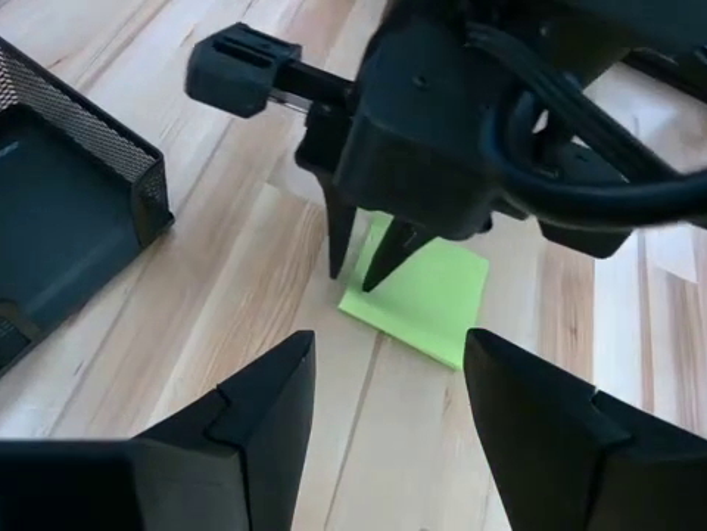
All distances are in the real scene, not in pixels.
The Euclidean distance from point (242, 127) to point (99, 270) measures 0.122 m.
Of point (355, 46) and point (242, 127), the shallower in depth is point (242, 127).
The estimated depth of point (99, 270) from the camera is 0.225 m.
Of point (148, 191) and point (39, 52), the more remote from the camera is point (39, 52).
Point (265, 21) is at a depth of 0.344 m.
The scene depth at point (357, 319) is 0.254 m.
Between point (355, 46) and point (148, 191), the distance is 0.216 m.
